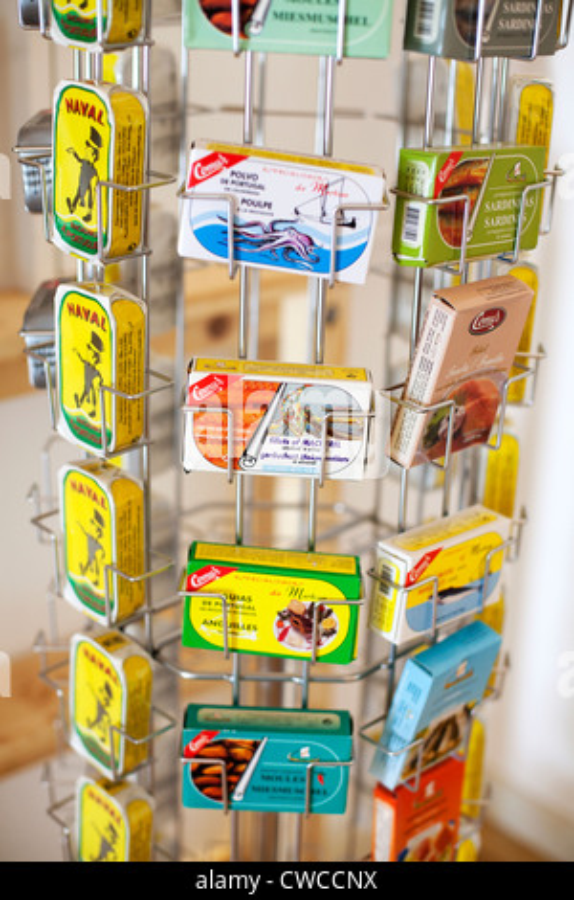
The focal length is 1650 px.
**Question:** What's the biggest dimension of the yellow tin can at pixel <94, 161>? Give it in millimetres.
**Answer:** The longest measurement of the yellow tin can at pixel <94, 161> is around 101 millimeters.

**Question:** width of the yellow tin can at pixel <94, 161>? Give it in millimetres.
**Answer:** Side to side, the width of the yellow tin can at pixel <94, 161> is about 52 millimeters.

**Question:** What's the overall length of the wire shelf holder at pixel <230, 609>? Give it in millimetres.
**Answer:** Judging from the image, the wire shelf holder at pixel <230, 609> is about 113 millimeters long.

